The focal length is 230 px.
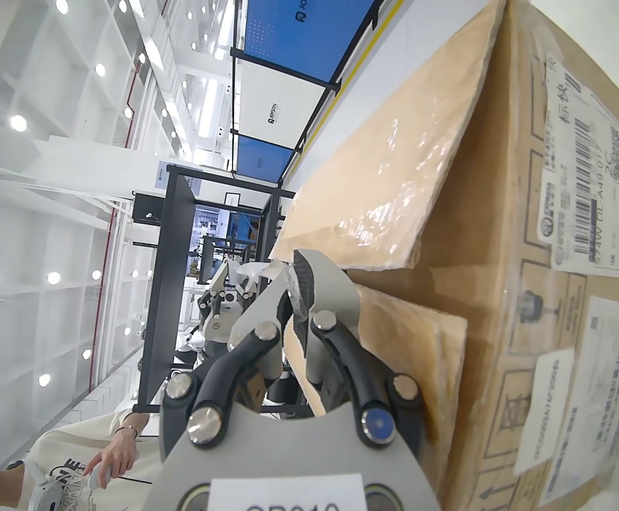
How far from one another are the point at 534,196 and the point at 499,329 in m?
0.049

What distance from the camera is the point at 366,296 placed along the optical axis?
127mm

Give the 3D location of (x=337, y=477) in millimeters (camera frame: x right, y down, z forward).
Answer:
(8, 49, 51)

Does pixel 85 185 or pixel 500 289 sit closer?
pixel 500 289

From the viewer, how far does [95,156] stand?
3005 millimetres

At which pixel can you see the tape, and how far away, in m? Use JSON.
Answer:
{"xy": [291, 283], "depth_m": 0.108}

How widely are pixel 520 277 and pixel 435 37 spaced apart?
5.590 feet

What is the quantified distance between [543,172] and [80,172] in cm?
436.0

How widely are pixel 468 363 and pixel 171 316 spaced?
3.046ft

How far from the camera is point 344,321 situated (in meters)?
0.092

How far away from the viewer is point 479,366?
0.254 feet

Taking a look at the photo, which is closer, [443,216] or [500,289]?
[500,289]

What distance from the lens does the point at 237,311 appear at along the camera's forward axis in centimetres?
36.8

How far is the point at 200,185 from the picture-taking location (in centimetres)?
316.0

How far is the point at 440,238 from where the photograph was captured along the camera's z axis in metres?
0.099

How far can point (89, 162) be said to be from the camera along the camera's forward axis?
9.815 feet

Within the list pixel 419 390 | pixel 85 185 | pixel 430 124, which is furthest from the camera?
pixel 85 185

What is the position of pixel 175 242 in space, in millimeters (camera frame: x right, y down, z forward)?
(-425, -50, 789)
